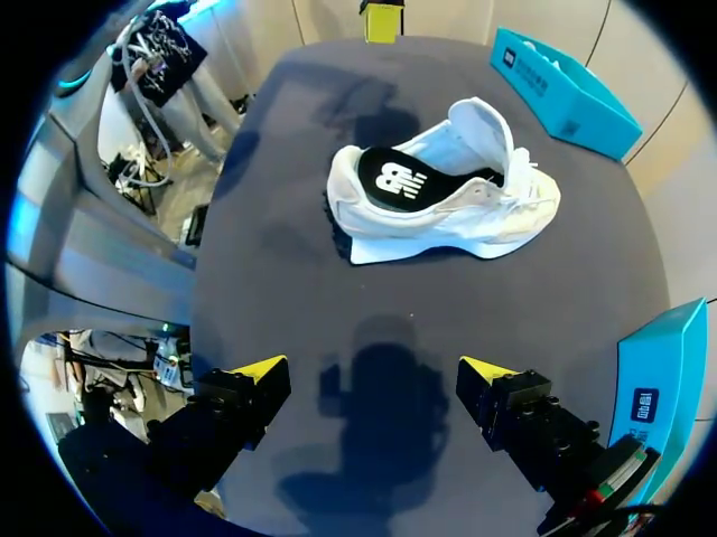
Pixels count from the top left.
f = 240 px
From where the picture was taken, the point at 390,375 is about 23.3 cm away.
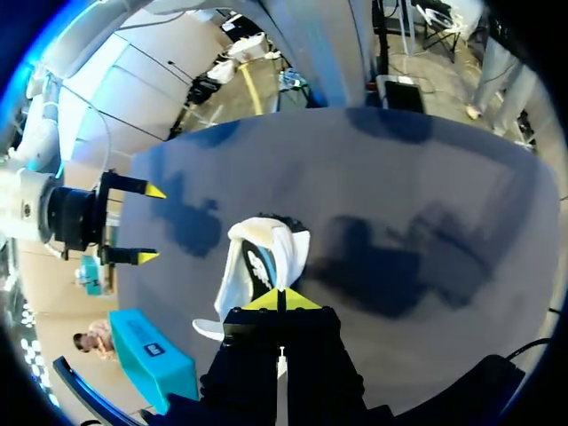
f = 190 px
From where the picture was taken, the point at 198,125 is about 168.9 cm away.
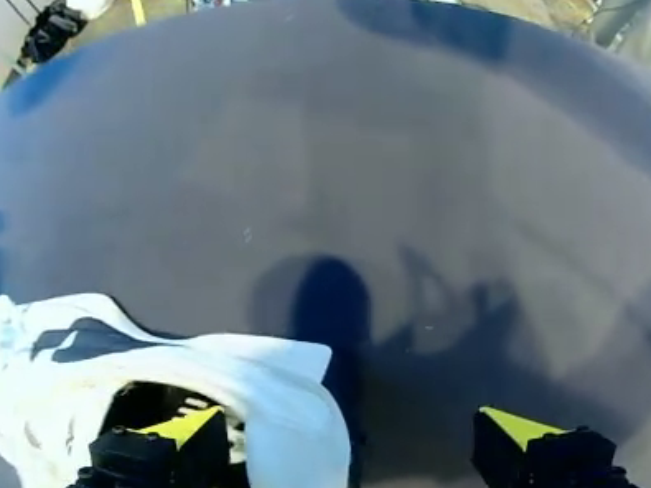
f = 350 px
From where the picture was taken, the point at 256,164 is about 22.0 cm away.
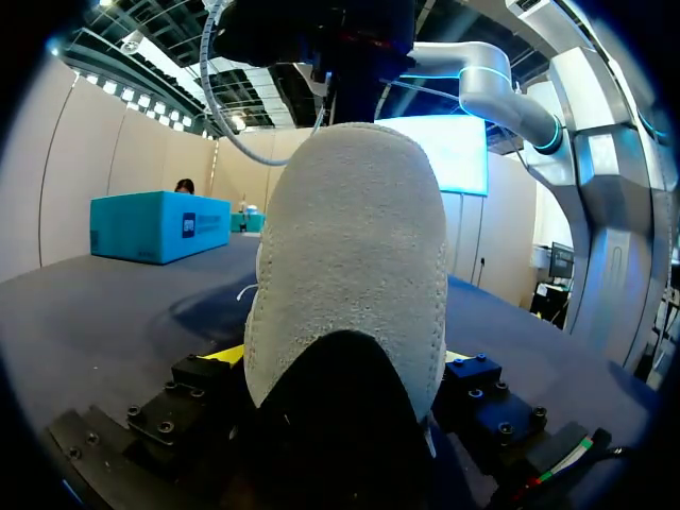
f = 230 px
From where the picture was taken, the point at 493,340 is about 18.8 cm away.
